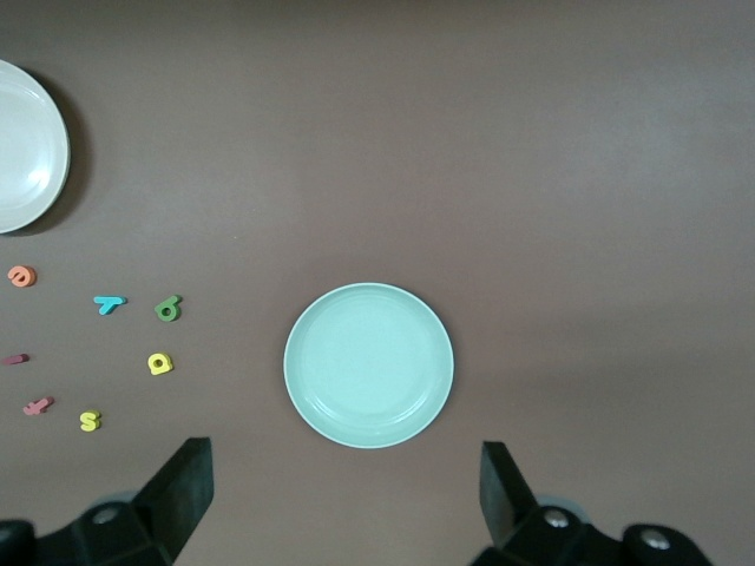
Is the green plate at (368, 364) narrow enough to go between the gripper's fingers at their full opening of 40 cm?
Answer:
Yes.
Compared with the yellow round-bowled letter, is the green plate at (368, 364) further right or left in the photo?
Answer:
right
